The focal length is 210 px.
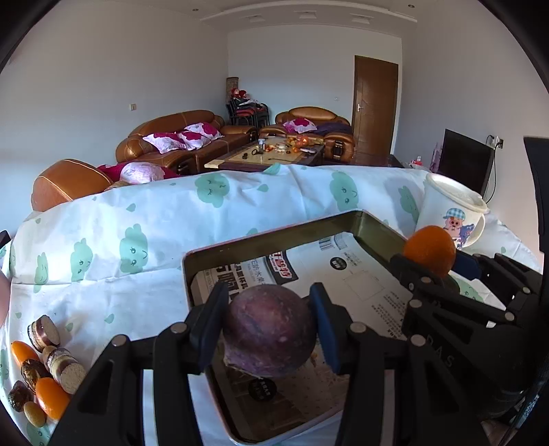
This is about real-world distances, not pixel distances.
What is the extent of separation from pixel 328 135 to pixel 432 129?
1.643 metres

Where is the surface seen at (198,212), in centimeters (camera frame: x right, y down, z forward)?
(-8.2, -2.6, 23.8)

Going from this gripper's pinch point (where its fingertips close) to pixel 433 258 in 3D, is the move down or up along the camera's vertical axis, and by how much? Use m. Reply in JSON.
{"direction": "up", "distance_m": 0.018}

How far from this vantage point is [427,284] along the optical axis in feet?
0.304

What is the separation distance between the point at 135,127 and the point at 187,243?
279.7 cm

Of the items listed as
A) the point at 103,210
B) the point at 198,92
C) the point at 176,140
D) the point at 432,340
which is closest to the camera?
the point at 432,340

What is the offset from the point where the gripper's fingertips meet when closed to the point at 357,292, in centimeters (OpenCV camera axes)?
(8.6, 2.1, 5.3)

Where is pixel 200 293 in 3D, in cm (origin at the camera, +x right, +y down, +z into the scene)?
(-6.1, 5.2, 17.5)

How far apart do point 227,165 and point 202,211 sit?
1.389m

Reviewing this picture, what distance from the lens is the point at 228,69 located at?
11.180 feet

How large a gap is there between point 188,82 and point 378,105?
11.565 ft

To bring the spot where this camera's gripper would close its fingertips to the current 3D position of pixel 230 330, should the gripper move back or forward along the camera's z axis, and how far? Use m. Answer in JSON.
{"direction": "back", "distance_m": 0.042}

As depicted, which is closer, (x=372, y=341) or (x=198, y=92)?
(x=372, y=341)

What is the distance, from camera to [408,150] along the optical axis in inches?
111.30

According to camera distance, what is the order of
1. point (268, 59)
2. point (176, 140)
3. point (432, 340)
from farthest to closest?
point (268, 59), point (176, 140), point (432, 340)

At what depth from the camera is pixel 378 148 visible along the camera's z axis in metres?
3.629

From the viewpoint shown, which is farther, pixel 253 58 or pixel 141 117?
pixel 253 58

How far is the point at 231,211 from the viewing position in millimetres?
241

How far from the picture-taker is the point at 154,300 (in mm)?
176

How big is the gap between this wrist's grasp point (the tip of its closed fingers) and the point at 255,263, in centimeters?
7.5

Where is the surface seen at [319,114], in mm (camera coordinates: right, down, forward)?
(915, -2167, 3260)

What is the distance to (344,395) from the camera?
107mm

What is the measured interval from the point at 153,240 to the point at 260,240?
0.436 ft

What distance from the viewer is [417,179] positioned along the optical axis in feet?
1.023

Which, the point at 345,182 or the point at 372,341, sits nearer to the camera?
the point at 372,341

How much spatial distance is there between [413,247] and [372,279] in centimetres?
7.9

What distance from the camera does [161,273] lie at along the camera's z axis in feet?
0.665
